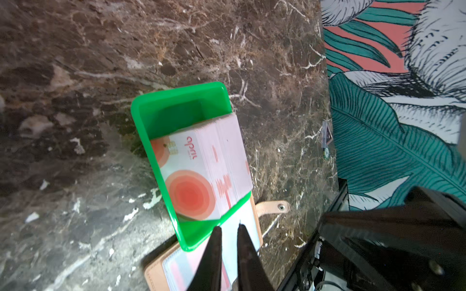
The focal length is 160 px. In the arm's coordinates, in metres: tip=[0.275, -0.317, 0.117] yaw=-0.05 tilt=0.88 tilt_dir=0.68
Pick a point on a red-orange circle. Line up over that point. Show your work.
Red-orange circle: at (190, 189)
Going straight down, the gripper lands at: (163, 199)
Gap right in the picture ~ 0.012 m
Gap up in the picture ~ 0.012 m
Picture right, in the arm's axes = (cos(yaw), sin(yaw)) = (cos(-0.05), sin(-0.05)) = (0.999, -0.050)
Picture up, in the arm's axes = (-sin(yaw), cos(yaw)) = (0.050, 0.999)
Move = gap right * picture right + gap up * picture up = 0.012 * (0.999, -0.050) + 0.012 * (0.050, 0.999) = (0.013, 0.011) m
Target = tip + move = (0.275, -0.317) + (0.013, 0.011) = (0.288, -0.306) m
Length of the move = sqrt(0.013**2 + 0.011**2) = 0.017 m
Lined up before the move (within 0.02 m)? 0.017 < 0.02, so yes
